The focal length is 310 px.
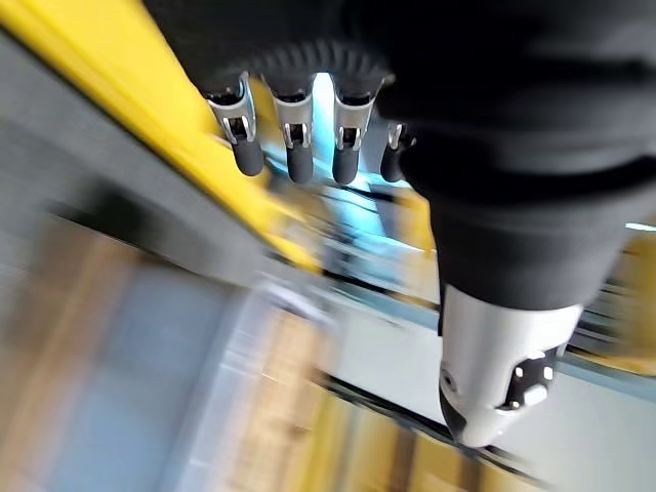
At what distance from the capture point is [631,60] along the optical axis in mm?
45

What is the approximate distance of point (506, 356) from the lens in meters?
0.129

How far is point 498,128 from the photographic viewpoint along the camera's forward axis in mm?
57

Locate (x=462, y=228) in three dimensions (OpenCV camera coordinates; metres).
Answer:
(0.032, -0.007, 0.079)

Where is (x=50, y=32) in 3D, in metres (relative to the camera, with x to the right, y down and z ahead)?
(-0.349, -0.272, 0.370)

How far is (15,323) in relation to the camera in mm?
423

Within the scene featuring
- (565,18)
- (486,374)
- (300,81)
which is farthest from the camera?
(486,374)

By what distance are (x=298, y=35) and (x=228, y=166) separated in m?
0.741

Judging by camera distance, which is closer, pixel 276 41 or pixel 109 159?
pixel 276 41

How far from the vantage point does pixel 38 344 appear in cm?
40.3

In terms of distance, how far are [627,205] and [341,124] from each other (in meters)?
0.094

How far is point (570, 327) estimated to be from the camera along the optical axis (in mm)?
118

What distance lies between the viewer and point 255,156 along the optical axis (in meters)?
0.144

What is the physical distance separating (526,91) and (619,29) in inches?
0.51

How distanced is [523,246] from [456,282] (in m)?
0.036

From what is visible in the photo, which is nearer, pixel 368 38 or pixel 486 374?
pixel 368 38

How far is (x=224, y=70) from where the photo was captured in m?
0.083

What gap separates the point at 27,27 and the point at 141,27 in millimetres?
155

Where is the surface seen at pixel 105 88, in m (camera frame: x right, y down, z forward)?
(-0.341, -0.245, 0.455)

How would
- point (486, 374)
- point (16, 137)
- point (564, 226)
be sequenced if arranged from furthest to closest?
1. point (16, 137)
2. point (486, 374)
3. point (564, 226)

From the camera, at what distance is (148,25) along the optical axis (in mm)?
481

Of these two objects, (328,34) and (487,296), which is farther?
(487,296)

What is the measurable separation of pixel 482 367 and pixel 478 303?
41 mm
